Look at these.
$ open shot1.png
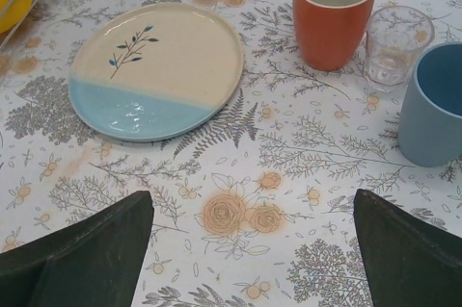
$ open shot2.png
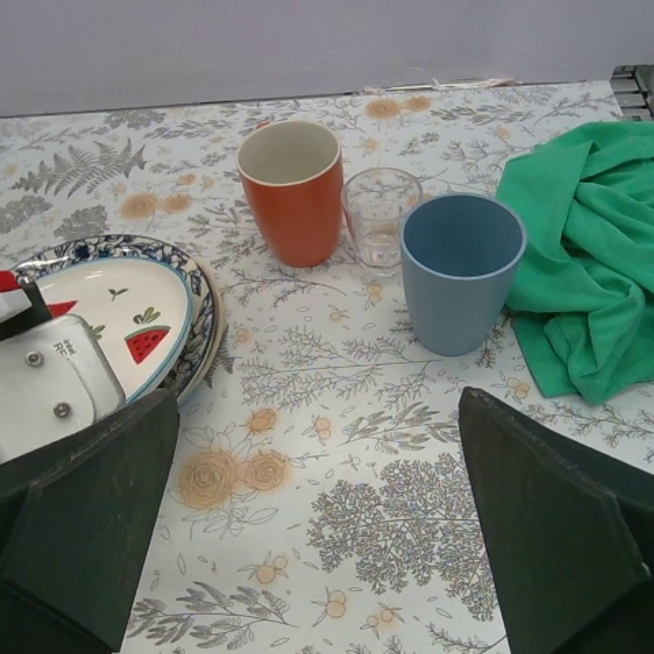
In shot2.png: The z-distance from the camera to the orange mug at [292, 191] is 391 mm.
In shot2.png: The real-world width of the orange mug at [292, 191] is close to 74 mm.
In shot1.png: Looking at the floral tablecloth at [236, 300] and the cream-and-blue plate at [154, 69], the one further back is the cream-and-blue plate.
